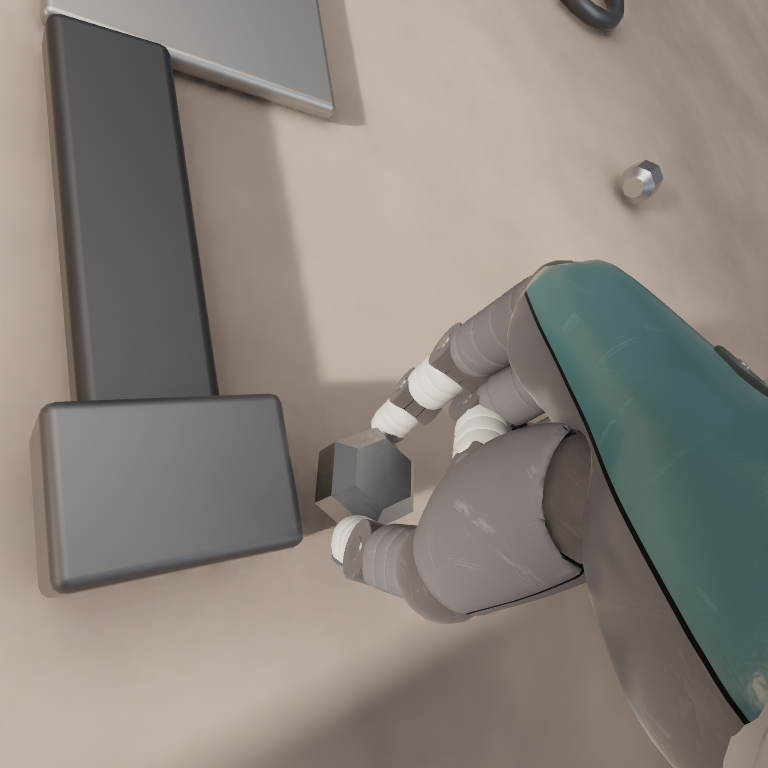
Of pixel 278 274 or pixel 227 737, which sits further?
pixel 278 274

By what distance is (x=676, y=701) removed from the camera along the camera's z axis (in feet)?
0.231

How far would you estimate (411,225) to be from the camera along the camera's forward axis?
1.034ft

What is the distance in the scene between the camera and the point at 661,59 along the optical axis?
23.88 inches

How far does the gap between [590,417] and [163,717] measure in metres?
0.164

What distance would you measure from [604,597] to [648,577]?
0.010 m

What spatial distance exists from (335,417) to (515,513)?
158 mm

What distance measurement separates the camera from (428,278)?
0.310 metres

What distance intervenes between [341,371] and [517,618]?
0.138 m

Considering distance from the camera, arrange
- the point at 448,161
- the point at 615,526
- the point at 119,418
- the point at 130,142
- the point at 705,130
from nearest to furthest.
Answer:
1. the point at 615,526
2. the point at 119,418
3. the point at 130,142
4. the point at 448,161
5. the point at 705,130

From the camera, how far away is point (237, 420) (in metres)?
0.183

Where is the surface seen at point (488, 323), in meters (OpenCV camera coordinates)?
(0.027, -0.016, 0.156)

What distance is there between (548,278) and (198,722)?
6.69 inches

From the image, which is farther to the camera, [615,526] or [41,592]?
[41,592]

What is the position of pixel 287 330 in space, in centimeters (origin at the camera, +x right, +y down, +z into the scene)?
(-4.1, -2.3, 25.1)

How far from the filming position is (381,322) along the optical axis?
11.09 inches

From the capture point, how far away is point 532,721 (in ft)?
0.845

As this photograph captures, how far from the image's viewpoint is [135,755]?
17.5cm

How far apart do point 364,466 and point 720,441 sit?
12.5 centimetres

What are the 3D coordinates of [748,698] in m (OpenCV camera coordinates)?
(0.038, 0.033, 0.062)

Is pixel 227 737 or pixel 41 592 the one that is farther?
pixel 227 737

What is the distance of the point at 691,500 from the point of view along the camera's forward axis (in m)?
0.075

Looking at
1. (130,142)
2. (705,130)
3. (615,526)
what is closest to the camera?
(615,526)
